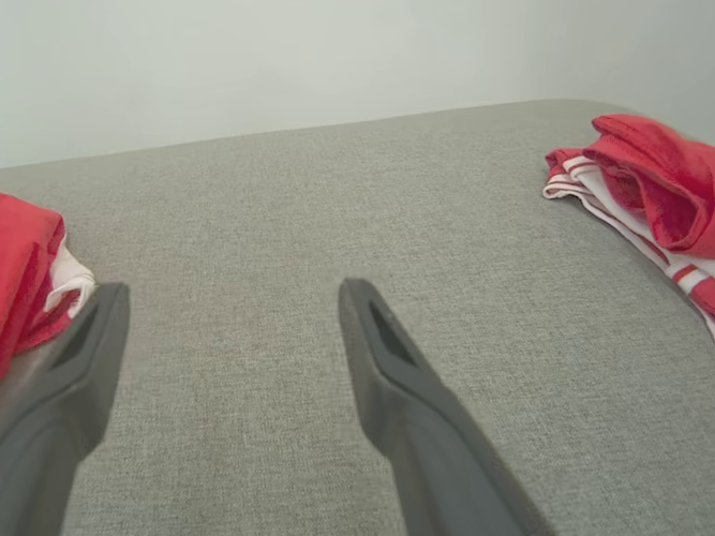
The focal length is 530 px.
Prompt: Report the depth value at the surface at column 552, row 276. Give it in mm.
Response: 280 mm

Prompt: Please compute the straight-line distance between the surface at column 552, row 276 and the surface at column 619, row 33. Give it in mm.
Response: 529 mm

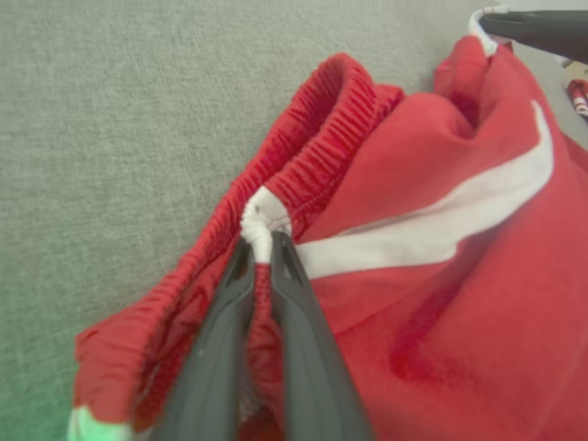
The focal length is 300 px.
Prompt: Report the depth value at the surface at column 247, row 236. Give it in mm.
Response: 95 mm

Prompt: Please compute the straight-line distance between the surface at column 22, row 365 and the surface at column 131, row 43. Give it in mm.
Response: 124 mm

